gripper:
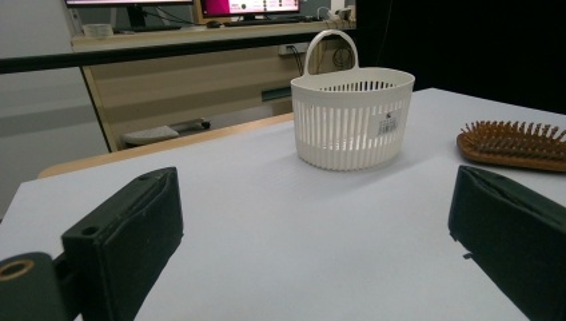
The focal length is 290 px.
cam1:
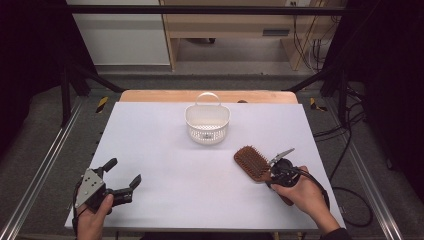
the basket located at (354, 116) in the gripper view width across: 143 mm
